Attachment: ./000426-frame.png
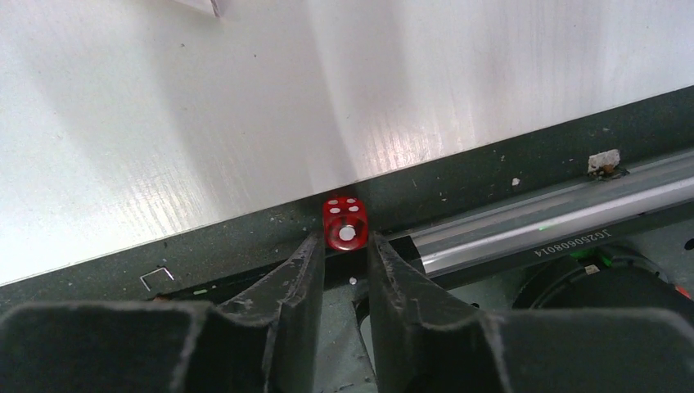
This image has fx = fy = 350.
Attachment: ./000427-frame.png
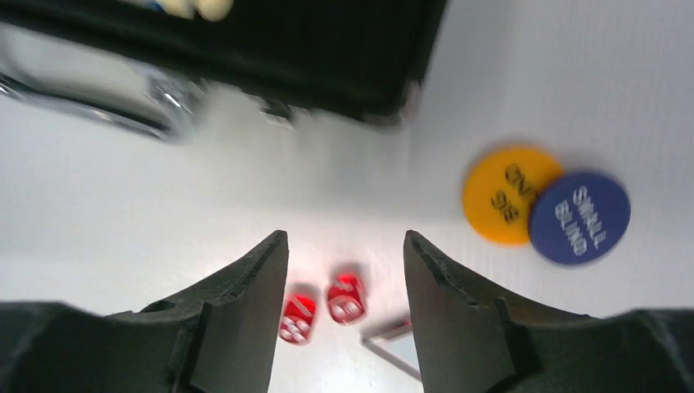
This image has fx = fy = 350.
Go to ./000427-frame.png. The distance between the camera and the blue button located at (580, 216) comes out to 16.1 cm.
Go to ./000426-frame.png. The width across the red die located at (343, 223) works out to 1.8 cm.
